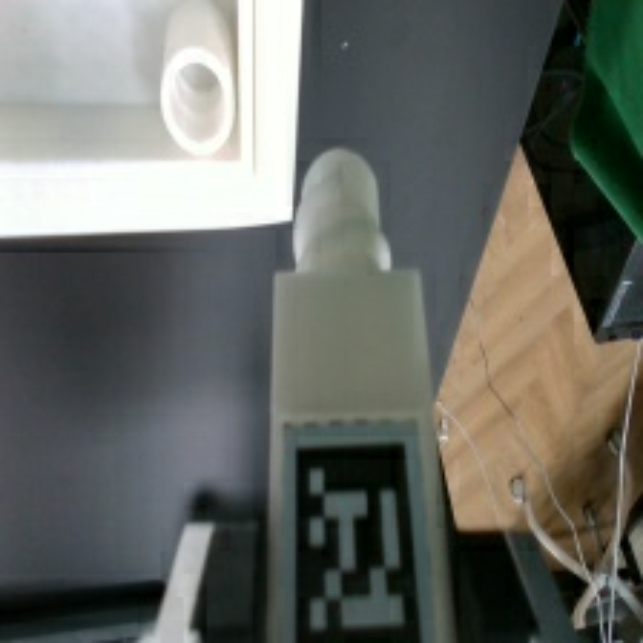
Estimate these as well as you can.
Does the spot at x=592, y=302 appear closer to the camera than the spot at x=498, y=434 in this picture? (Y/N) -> Y.
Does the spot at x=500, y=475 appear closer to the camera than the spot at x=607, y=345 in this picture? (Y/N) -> N.
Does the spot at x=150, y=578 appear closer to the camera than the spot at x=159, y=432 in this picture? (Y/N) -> N.
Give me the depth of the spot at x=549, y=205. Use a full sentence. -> From the lens, the spot at x=549, y=205 is about 103.5 cm away.
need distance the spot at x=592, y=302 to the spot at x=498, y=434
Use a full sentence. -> The actual distance between the spot at x=592, y=302 and the spot at x=498, y=434 is close to 111.9 cm.
